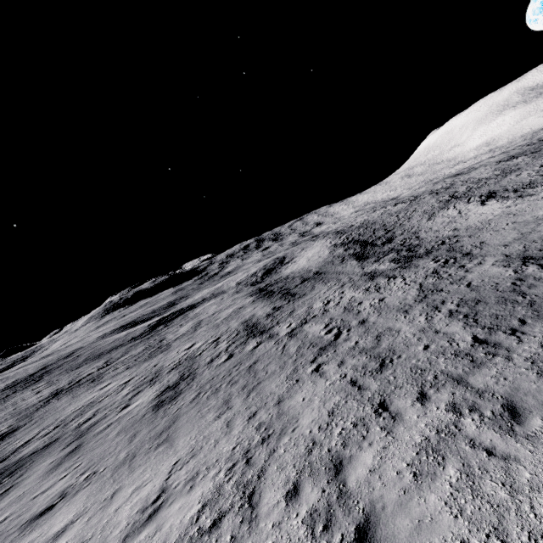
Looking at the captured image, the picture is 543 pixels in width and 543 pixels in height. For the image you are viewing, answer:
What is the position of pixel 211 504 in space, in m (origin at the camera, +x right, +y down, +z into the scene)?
(-1.48, 5.78, 6.73)

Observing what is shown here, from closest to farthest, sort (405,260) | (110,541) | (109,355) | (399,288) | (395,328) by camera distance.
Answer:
(110,541)
(395,328)
(399,288)
(405,260)
(109,355)

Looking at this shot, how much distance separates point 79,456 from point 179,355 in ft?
35.5

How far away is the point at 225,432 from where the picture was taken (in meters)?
9.83

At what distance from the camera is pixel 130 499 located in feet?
27.4

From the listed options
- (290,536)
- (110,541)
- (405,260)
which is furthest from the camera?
(405,260)

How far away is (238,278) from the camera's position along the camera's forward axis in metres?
64.2

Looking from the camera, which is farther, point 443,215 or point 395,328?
point 443,215

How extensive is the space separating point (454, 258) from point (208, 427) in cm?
1955

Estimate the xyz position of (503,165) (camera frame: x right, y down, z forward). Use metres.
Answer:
(46.93, -21.53, 54.91)

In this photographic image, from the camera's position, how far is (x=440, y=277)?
16828 millimetres

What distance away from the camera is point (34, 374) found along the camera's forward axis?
139ft

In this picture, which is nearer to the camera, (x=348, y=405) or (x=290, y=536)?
(x=290, y=536)

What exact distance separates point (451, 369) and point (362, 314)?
800cm

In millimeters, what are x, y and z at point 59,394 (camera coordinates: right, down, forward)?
(-21173, 12348, 27156)

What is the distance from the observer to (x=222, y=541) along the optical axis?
5.62m

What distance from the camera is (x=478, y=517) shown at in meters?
4.14

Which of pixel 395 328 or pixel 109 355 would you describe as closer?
pixel 395 328

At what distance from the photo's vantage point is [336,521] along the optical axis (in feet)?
16.5

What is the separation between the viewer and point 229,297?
4478 centimetres

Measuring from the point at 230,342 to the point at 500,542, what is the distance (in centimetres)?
1909

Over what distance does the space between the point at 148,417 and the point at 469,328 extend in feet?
50.7

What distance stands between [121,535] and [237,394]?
6038 millimetres
